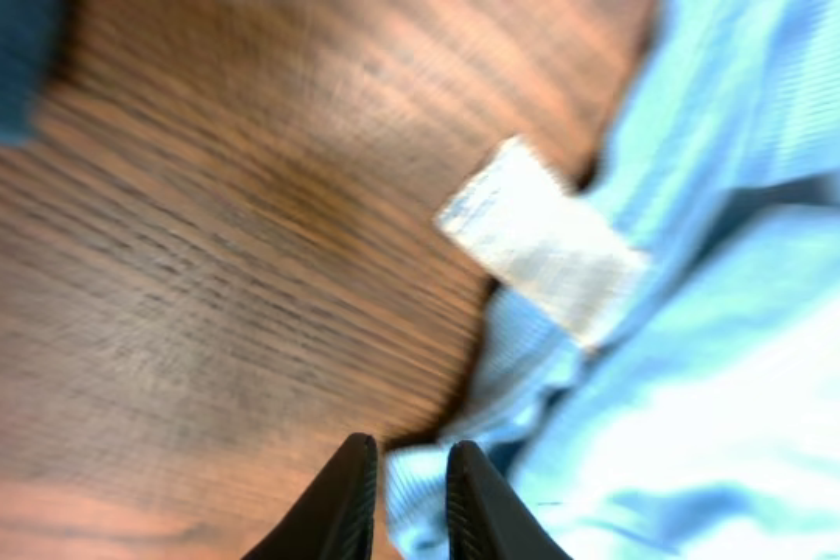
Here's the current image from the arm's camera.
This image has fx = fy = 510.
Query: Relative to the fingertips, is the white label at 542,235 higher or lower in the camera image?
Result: In the camera image, the white label at 542,235 appears higher than the fingertips.
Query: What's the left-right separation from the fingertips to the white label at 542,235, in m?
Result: From here, 0.032m right.
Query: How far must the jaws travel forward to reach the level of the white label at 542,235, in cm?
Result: Estimated 4.6cm.
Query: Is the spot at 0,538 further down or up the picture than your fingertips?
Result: In the picture, the spot at 0,538 appears further down.
